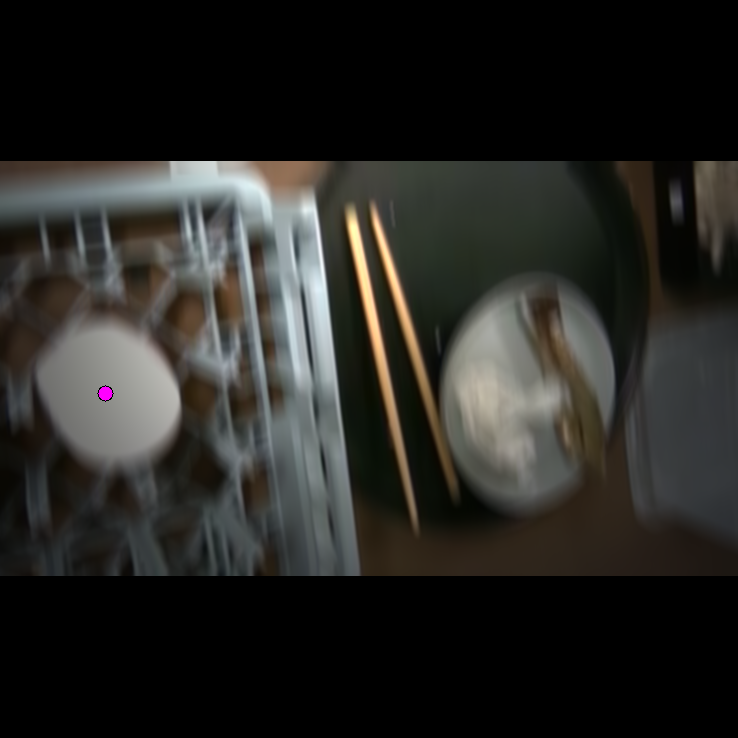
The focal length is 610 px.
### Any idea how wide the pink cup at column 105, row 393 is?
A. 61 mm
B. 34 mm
A.

